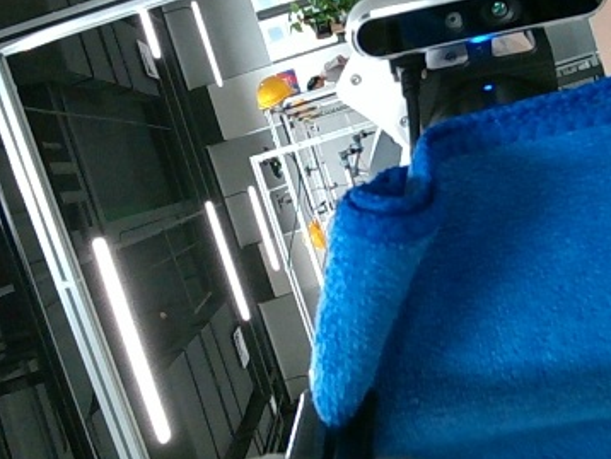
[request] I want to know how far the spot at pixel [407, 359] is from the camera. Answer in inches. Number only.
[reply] 5.7
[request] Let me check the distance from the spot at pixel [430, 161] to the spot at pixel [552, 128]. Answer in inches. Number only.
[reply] 1.1
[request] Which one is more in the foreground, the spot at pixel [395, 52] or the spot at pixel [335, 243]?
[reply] spot at pixel [335, 243]
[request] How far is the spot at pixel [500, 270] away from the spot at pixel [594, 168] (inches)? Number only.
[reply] 1.2
